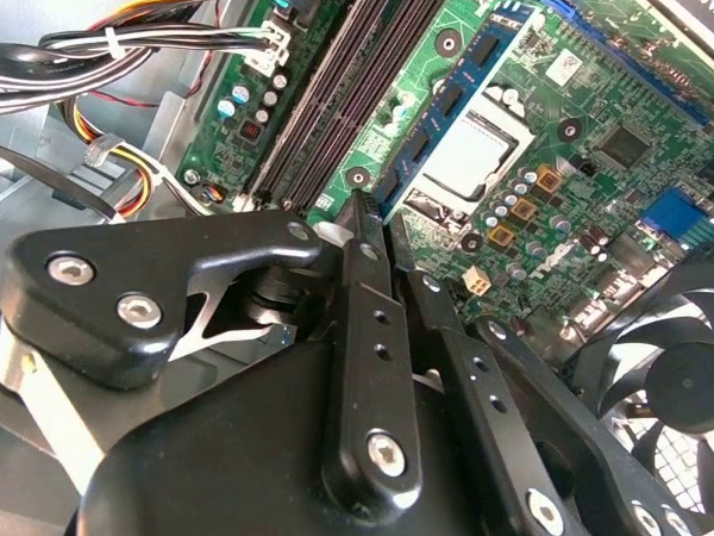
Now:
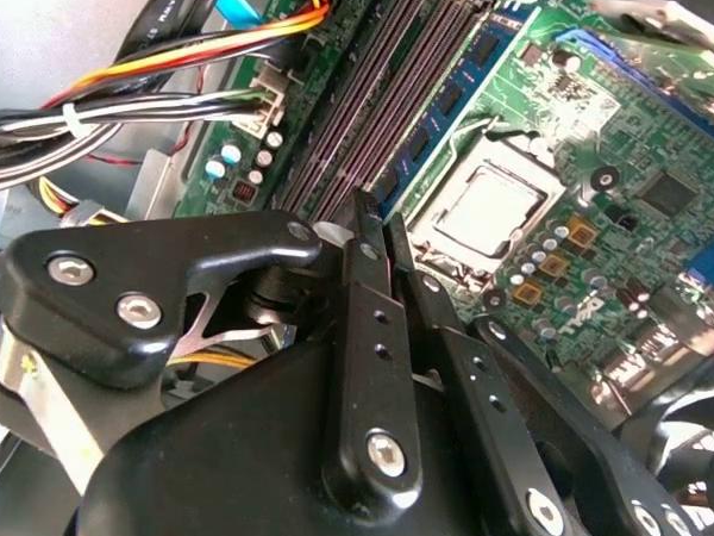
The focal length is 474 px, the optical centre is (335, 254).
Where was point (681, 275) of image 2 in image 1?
[637, 223]
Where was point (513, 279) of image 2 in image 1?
[488, 221]
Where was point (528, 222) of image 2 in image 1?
[502, 167]
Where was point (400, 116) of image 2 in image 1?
[389, 65]
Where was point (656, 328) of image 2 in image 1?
[616, 273]
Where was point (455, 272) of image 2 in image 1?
[436, 214]
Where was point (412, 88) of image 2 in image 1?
[400, 41]
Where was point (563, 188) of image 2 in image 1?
[532, 137]
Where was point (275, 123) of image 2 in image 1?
[281, 64]
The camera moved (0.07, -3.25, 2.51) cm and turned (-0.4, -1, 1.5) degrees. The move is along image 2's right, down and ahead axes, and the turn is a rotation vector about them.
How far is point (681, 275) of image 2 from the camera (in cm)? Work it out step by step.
In image 1: (637, 223)
Lens distortion: small
With the camera's turn undone = (637, 223) rotated by (0.4, 1, -1.5) degrees = (648, 211)
Shift in y = 211 - 275 = -64 px
Pixels from centre = 211 - 254 = -43 px
Depth = (focal length × move down - pixels from centre × move ahead) / shift = (474 × (-3.25) - (-43) × 2.51) / (-64) = (-1540.5 - (-107.93)) / (-64) = -1432.57 / (-64) = 22.4 cm
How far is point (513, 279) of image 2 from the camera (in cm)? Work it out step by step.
In image 1: (488, 221)
Lens distortion: small
With the camera's turn undone = (488, 221) rotated by (0.4, 1, -1.5) degrees = (496, 213)
Shift in y = 213 - 279 = -66 px
Pixels from centre = 213 - 254 = -41 px
Depth = (focal length × move down - pixels from centre × move ahead) / shift = (474 × (-3.25) - (-41) × 2.51) / (-66) = (-1540.5 - (-102.91)) / (-66) = -1437.59 / (-66) = 21.8 cm
